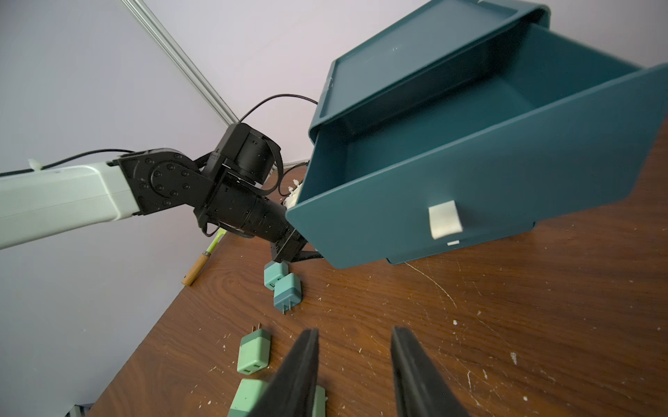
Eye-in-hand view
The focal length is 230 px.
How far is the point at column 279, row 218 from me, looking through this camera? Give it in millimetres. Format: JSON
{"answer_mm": 362}
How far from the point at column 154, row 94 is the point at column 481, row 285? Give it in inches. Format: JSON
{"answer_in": 33.1}
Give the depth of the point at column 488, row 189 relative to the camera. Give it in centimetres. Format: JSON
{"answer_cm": 12.9}
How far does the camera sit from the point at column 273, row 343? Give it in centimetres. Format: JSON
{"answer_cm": 37.0}
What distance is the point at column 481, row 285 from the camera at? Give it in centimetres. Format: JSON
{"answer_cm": 27.4}
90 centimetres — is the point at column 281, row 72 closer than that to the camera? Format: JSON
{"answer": true}
